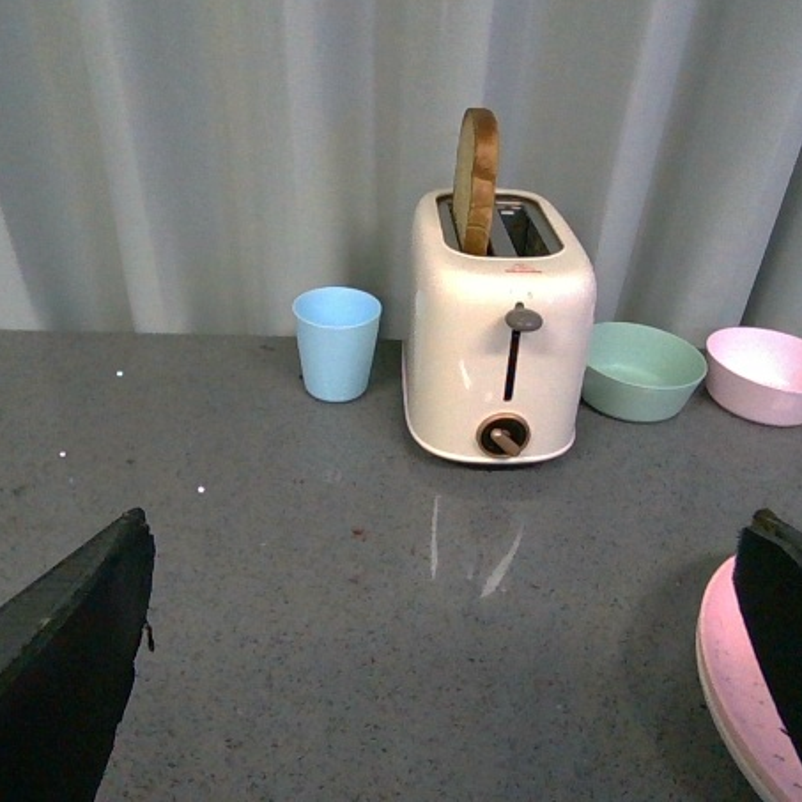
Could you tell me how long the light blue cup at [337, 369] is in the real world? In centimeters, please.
around 10.6 centimeters
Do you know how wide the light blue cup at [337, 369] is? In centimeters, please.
Roughly 6.7 centimeters.
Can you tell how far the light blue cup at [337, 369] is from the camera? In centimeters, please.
I'd estimate 62.3 centimeters.
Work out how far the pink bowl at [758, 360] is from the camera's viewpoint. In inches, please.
Roughly 27.7 inches.
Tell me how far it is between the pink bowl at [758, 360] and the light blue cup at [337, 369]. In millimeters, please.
roughly 425 millimeters
